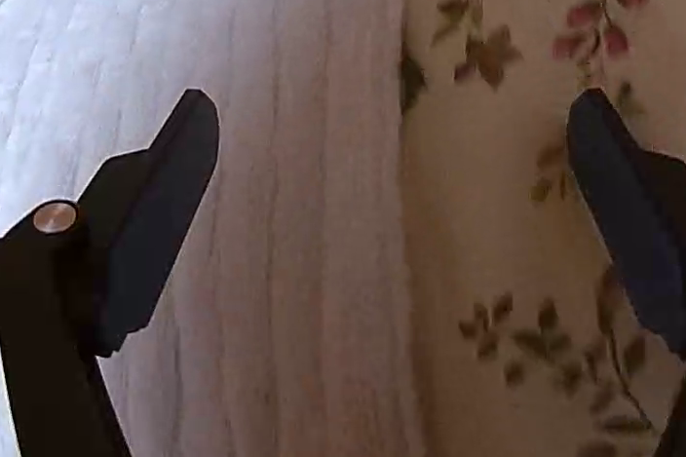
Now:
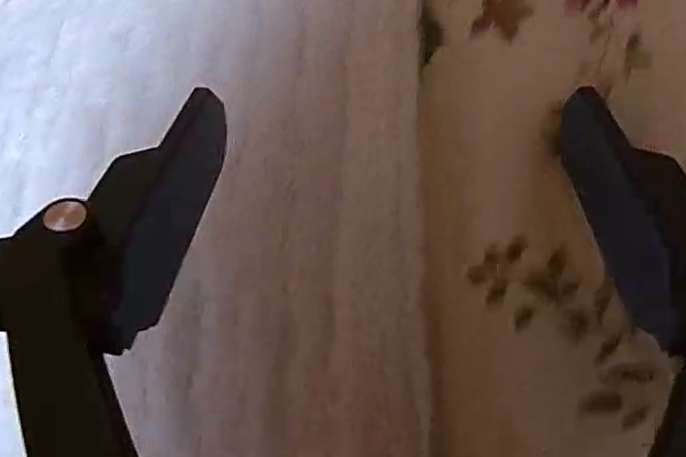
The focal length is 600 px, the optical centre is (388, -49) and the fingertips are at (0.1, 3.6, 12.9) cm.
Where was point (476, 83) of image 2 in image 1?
[460, 131]
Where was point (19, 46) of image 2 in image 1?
out of view
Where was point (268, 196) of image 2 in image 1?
[247, 227]
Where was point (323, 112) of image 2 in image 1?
[302, 150]
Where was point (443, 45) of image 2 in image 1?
[426, 90]
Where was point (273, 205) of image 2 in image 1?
[253, 236]
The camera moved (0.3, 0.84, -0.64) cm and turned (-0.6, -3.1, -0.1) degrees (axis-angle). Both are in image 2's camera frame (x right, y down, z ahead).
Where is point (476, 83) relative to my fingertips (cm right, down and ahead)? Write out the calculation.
Match in image 1: (460, 131)
Lens distortion: small
Without the rotation = (460, 131) rotated by (0.6, 3.1, 0.1) degrees = (493, 126)
Disparity in y = 126 - 83 = 43 px
Pixels from centre = 126 - (-49) = 175 px
Depth = (focal length * move down - pixels from centre * move ahead) / disparity = (600 * 0.84 - 175 * (-0.64)) / 43 = (504 - (-112)) / 43 = 616 / 43 = 14.3 cm
Right of the camera = (x - centre x) * depth / focal length = (476 - 388) * 14.3 / 600 = 2.1 cm
Down from the camera = (y - centre y) * depth / focal length = (83 - (-49)) * 14.3 / 600 = 3.1 cm
From the fingertips = (right, down, depth) - fingertips = (2.1, 3.1, 14.3) - (0.1, 3.6, 12.9) = (2.0, -0.5, 1.4) cm
Between the fingers? maybe
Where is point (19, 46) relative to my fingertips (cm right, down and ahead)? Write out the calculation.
Match in image 1: out of view, so can't triangulate
Estimated depth: about 27.0 cm
Right of the camera: about -19.4 cm
Down from the camera: about 5.0 cm
From the fingertips = (right, down, depth) - fingertips = (-19.4, 5.0, 27.0) - (0.1, 3.6, 12.9) = (-19.5, 1.4, 14.1) cm
Between the fingers? no
